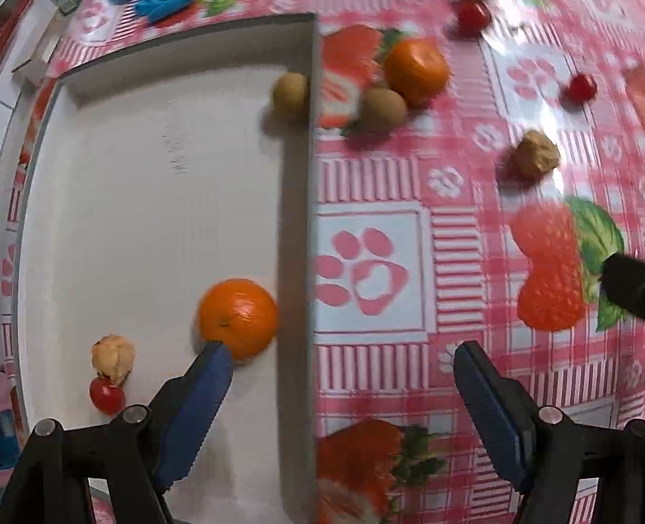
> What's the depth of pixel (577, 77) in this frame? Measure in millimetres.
Pixel (577, 77) sits about 155 millimetres away.
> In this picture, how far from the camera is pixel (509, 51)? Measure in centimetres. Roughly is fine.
It's 18 centimetres away.
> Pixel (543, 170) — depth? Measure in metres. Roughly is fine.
Approximately 0.15 metres.
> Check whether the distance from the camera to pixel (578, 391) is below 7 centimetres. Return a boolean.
False
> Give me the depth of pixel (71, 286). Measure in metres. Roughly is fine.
Pixel (71, 286) sits about 0.20 metres away.
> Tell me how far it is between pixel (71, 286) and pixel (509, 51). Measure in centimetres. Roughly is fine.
35 centimetres or so.
